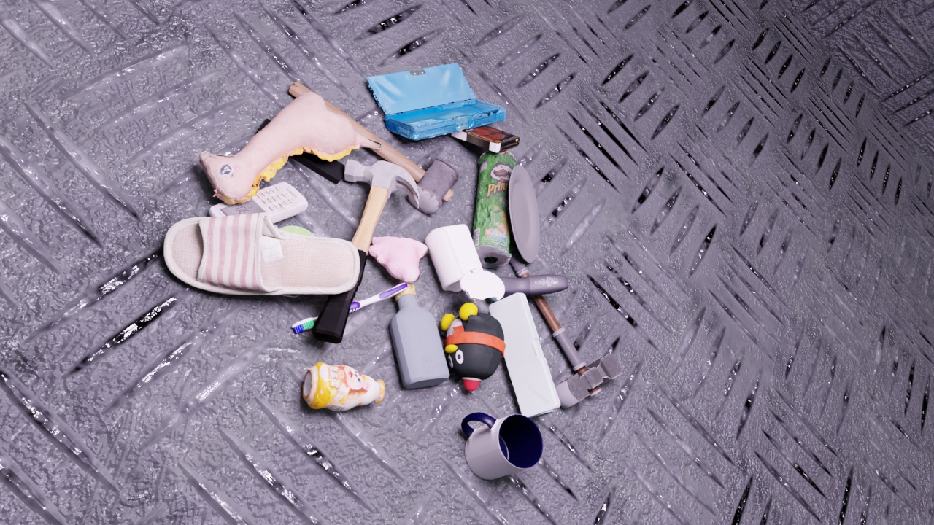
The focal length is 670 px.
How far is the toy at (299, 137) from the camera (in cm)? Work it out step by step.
Edges: (207, 176), (347, 120)
Physical size parallel to the image plane: about 23.2 cm
Size in pixels = sqrt((347 - 207)^2 + (176 - 120)^2) = 151 px
Depth = focal length * physical size / size in pixels = 670 * 23.2 / 151 = 102.9 cm
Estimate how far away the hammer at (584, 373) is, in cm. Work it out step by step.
Edges: (515, 255), (570, 407)
Physical size parallel to the image plane: about 28.8 cm
Size in pixels = sqrt((570 - 515)^2 + (407 - 255)^2) = 162 px
Depth = focal length * physical size / size in pixels = 670 * 28.8 / 162 = 119.1 cm
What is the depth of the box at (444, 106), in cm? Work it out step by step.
Edges: (386, 127), (504, 108)
Physical size parallel to the image plane: about 22.6 cm
Size in pixels = sqrt((504 - 386)^2 + (127 - 108)^2) = 120 px
Depth = focal length * physical size / size in pixels = 670 * 22.6 / 120 = 126.2 cm
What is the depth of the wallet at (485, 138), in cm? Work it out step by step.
Edges: (457, 131), (513, 147)
Physical size parallel to the image plane: about 11.0 cm
Size in pixels = sqrt((513 - 457)^2 + (147 - 131)^2) = 58 px
Depth = focal length * physical size / size in pixels = 670 * 11.0 / 58 = 127.1 cm
